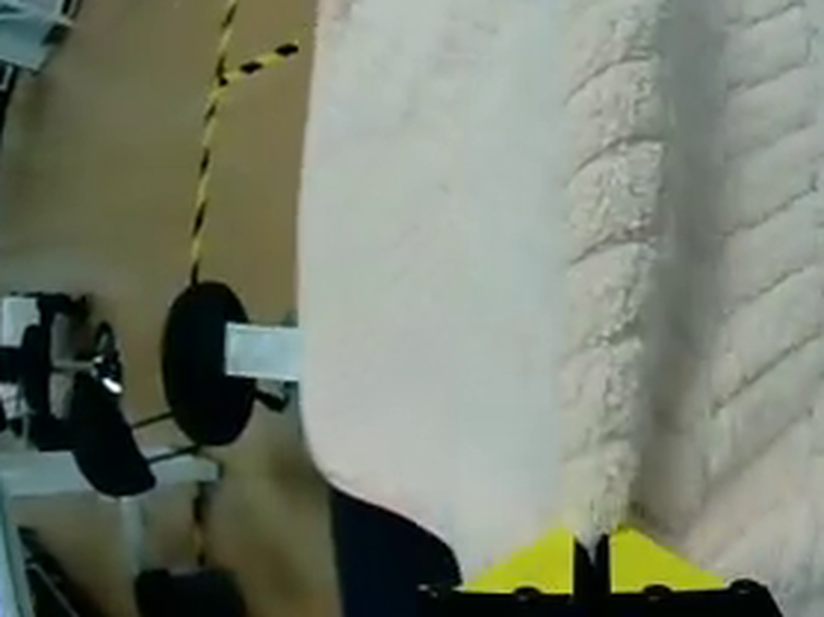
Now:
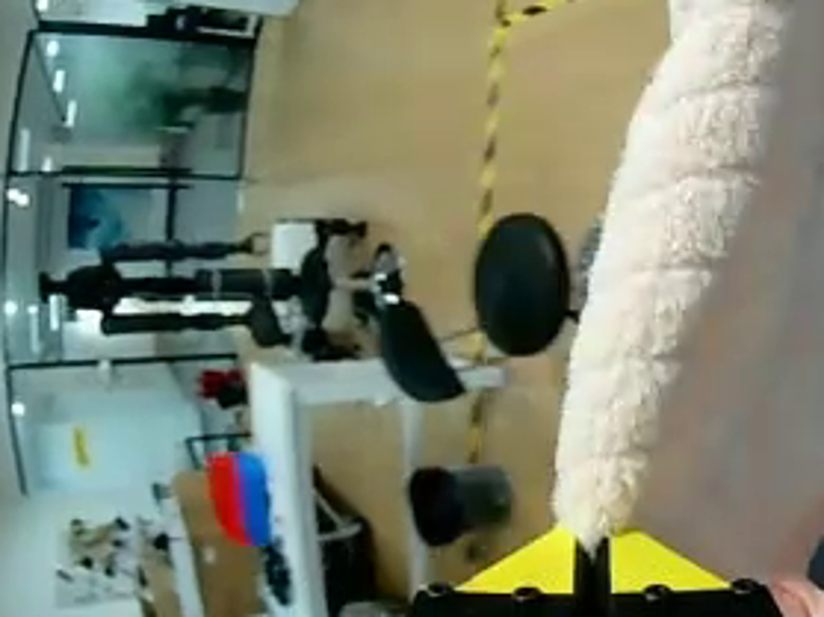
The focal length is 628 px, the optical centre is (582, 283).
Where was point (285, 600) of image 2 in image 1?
out of view
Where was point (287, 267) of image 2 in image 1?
[12, 344]
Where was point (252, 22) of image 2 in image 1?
[7, 73]
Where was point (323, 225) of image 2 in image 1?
[46, 300]
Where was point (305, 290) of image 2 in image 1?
[28, 371]
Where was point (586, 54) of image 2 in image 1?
[289, 115]
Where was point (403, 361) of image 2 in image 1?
[94, 450]
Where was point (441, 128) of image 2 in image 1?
[159, 194]
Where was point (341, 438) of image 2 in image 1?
[82, 536]
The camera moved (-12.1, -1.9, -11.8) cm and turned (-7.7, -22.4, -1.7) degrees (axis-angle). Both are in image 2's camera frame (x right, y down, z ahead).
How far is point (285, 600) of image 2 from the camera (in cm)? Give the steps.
Same point in image 1: out of view, so can't triangulate
Depth ≈ 141.9 cm
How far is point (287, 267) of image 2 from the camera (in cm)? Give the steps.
Same point in image 1: (12, 344)
Lens distortion: too large to triangulate
Depth ≈ 242.4 cm
